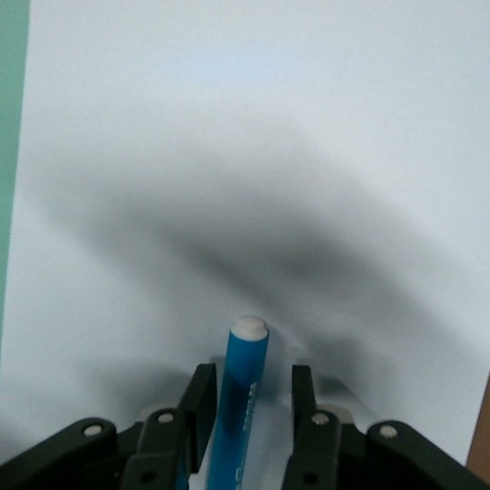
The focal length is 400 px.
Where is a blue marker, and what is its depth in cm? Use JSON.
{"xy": [249, 334], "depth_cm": 15.7}
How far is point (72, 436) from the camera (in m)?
0.11
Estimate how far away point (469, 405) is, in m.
0.17
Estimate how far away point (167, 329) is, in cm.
17.0
